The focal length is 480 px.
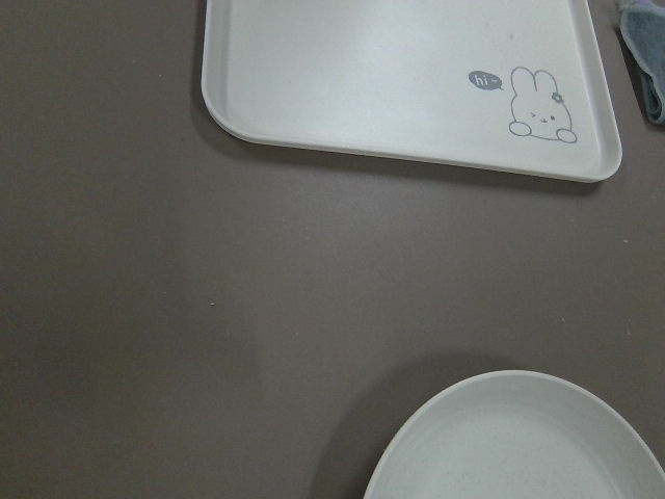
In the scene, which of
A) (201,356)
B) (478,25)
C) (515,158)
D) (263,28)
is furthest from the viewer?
(478,25)

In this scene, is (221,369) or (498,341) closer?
(221,369)

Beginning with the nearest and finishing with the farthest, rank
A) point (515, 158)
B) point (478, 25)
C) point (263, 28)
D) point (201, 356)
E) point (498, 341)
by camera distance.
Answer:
point (201, 356) < point (498, 341) < point (263, 28) < point (515, 158) < point (478, 25)

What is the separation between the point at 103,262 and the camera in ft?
0.83

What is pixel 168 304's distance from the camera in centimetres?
25.5

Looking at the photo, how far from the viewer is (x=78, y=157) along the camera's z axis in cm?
26.6

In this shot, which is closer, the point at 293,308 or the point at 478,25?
the point at 293,308

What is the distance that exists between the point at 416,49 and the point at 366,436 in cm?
26.9

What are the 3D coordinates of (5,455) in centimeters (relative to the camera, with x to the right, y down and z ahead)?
(-14.8, 9.2, 21.7)

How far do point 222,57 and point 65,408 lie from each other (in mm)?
221

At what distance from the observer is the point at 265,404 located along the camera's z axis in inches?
9.96

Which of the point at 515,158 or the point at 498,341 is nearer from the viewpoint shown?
the point at 498,341

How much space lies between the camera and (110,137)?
10.80 inches

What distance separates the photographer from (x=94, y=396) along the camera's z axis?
9.18 inches

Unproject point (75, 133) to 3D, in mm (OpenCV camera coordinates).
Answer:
(-144, -66, 269)

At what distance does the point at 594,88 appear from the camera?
1.280 feet

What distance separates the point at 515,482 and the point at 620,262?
0.18 meters

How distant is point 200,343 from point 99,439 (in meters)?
0.06

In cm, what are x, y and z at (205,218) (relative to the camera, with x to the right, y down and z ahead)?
(-7.3, -1.9, 27.5)

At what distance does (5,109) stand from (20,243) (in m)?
0.08

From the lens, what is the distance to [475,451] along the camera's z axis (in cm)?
27.0

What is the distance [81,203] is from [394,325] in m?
0.19

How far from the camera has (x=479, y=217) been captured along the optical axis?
32.5 cm
